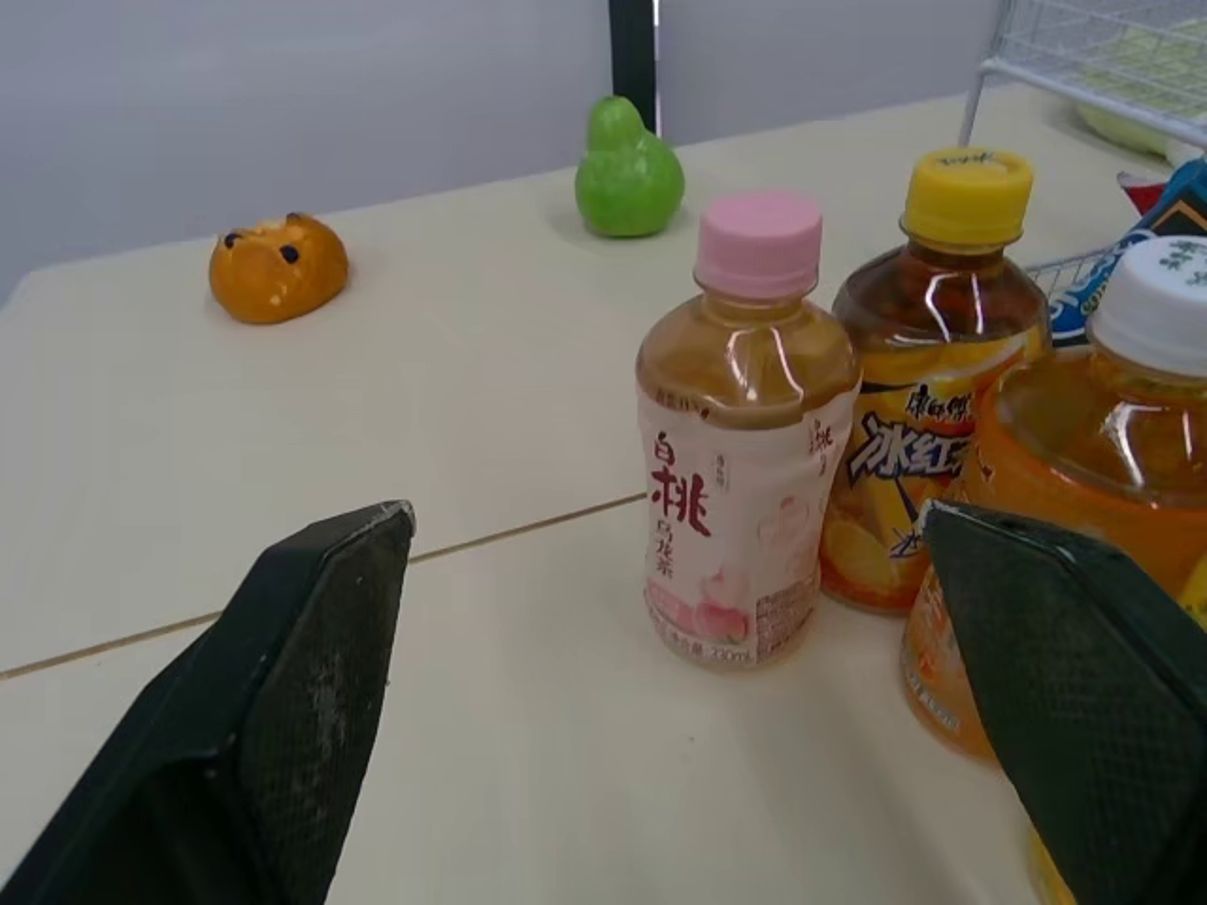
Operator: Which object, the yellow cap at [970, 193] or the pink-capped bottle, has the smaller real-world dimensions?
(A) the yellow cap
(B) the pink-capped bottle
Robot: (A) the yellow cap
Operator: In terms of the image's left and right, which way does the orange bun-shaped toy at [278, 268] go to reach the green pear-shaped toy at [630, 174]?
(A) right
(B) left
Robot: (A) right
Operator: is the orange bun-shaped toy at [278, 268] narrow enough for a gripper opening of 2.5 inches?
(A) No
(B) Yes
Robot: (A) No
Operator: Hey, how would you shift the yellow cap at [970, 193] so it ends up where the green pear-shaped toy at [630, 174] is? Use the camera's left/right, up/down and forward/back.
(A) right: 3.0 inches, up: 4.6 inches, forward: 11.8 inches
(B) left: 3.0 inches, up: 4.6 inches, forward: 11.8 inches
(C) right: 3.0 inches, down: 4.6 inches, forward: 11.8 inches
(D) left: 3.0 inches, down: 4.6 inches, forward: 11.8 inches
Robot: (B) left: 3.0 inches, up: 4.6 inches, forward: 11.8 inches
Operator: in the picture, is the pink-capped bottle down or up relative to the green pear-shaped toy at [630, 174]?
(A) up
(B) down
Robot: (B) down
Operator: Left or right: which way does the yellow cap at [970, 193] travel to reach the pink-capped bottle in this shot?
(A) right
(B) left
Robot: (B) left
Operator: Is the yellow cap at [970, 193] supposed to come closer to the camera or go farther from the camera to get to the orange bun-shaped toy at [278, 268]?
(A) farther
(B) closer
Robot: (A) farther
